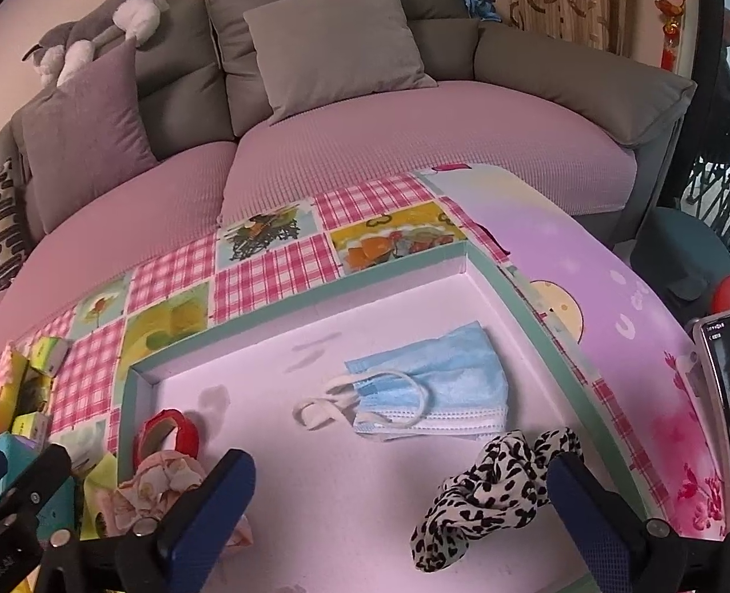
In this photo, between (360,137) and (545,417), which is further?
(360,137)

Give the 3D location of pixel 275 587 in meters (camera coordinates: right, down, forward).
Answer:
(-0.054, 0.153, 0.138)

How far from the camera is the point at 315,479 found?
0.591 feet

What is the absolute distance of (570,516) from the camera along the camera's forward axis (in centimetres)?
7.2

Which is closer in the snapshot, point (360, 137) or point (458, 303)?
point (458, 303)

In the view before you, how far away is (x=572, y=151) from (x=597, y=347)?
493mm

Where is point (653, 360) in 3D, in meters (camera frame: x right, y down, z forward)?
(0.210, 0.038, 0.191)

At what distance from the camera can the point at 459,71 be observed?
34.21 inches

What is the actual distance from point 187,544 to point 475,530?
0.100 meters

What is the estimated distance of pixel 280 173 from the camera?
1.723ft

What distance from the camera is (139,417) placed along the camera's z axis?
0.223 metres

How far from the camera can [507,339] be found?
218 mm

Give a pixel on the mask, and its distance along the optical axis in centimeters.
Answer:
(438,387), 18.4 centimeters

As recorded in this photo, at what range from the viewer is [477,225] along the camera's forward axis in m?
0.317

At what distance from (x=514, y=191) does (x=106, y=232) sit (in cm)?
69.1

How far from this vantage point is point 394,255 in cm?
30.6

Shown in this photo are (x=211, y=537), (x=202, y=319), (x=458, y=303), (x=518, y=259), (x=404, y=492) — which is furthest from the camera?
(x=202, y=319)

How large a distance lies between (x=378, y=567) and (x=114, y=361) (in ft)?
1.022
